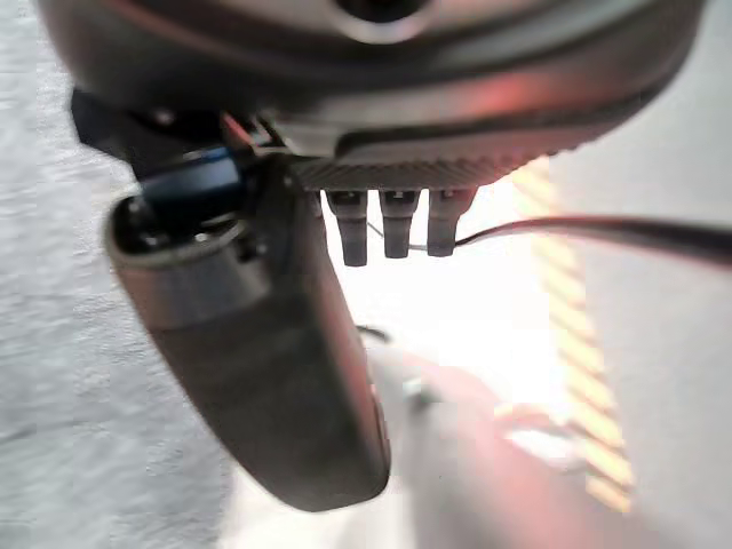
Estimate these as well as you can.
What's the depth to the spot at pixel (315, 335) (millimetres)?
Maybe 71mm.
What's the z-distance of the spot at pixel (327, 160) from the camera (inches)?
2.6in, roughly.
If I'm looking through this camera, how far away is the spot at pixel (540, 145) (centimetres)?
That's 6.2cm.
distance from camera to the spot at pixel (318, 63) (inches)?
I'd say 1.9in.
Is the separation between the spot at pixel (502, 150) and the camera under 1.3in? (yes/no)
no
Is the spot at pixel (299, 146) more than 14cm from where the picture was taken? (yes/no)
no
